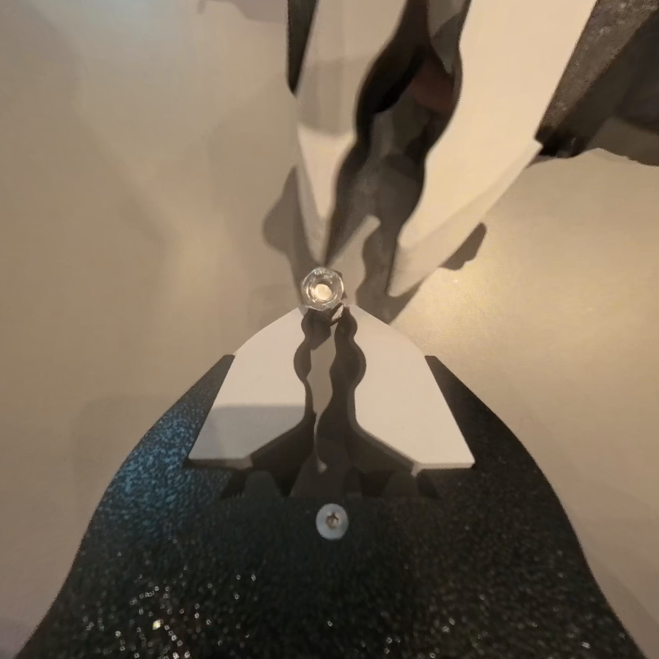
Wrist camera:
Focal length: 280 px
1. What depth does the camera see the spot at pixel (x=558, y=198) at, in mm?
The spot at pixel (x=558, y=198) sits about 145 mm away.
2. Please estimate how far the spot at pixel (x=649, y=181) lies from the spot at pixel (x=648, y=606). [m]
That's roughly 0.195 m.
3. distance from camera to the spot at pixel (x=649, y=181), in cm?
Estimated at 14.1 cm.
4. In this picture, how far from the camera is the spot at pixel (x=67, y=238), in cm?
Estimated at 17.1 cm.
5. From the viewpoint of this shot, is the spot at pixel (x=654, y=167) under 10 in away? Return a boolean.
true
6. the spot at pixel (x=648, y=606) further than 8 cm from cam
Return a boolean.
true
